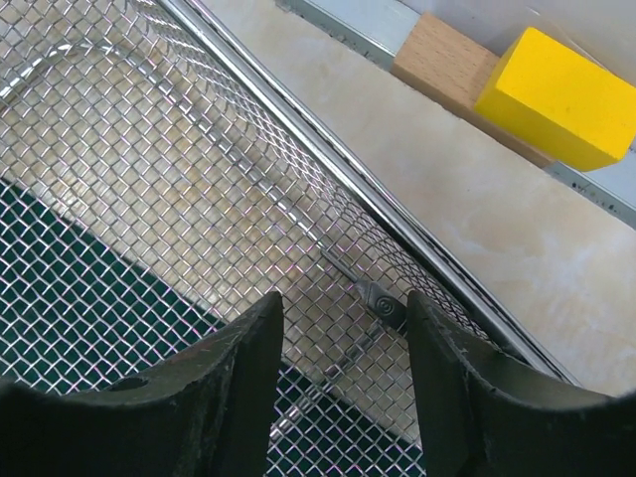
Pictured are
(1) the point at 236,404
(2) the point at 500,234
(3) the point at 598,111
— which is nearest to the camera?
(1) the point at 236,404

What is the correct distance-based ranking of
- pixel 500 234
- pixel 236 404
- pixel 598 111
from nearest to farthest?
pixel 236 404 < pixel 598 111 < pixel 500 234

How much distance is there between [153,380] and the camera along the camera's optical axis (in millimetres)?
78

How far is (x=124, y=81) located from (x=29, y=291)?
0.277 feet

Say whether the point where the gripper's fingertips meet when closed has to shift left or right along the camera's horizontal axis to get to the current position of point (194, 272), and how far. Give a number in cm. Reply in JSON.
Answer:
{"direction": "left", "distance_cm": 5.5}

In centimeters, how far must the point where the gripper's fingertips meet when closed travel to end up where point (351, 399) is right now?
3.9

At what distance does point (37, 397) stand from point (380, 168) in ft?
0.444

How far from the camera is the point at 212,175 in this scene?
163mm

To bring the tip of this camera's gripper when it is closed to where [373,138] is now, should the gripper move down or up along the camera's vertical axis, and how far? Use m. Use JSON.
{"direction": "up", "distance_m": 0.059}

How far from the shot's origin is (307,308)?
160mm

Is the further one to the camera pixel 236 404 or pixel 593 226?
pixel 593 226

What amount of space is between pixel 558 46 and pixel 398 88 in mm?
56

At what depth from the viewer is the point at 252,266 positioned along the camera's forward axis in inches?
6.31

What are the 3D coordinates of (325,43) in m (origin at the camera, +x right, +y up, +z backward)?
(0.003, 0.073, -0.162)

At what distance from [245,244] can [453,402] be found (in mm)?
102

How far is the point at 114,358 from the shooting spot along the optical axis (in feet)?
0.536

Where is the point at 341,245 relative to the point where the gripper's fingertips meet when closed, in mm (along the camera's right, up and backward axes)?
(-1, 19, -11)

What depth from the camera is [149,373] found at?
0.083 meters

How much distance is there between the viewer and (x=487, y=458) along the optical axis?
0.059m

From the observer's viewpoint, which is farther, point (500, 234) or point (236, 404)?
point (500, 234)

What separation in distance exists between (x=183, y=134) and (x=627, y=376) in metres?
0.190

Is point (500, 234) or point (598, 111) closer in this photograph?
point (598, 111)

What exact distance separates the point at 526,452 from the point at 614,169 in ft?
0.546

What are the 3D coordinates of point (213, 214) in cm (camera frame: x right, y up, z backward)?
(-3.8, 0.9, -16.3)

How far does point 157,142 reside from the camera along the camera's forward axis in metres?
0.165

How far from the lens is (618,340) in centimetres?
15.2

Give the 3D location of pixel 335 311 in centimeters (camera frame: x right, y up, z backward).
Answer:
(0.7, -2.7, -15.9)
